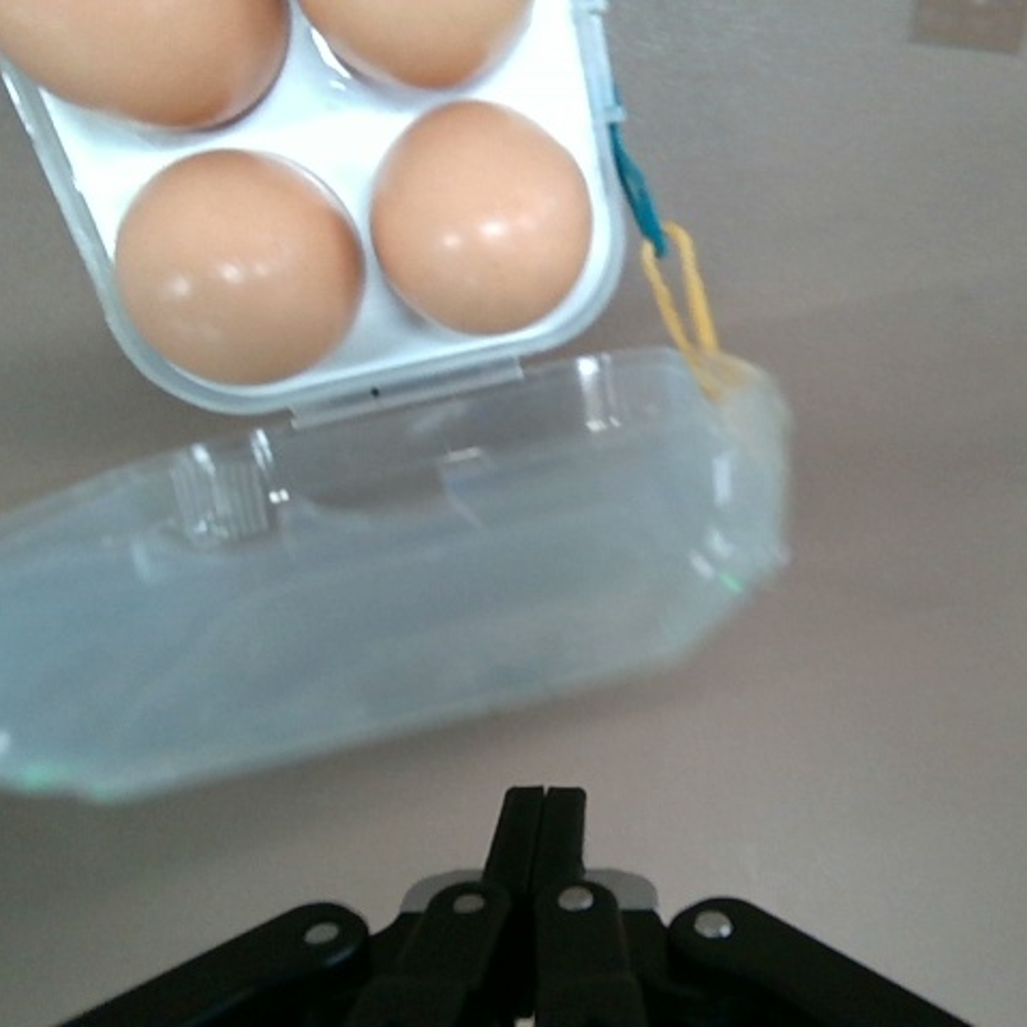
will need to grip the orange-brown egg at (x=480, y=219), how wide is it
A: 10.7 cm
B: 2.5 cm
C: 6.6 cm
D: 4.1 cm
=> D
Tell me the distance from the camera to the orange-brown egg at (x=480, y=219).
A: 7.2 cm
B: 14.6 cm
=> B
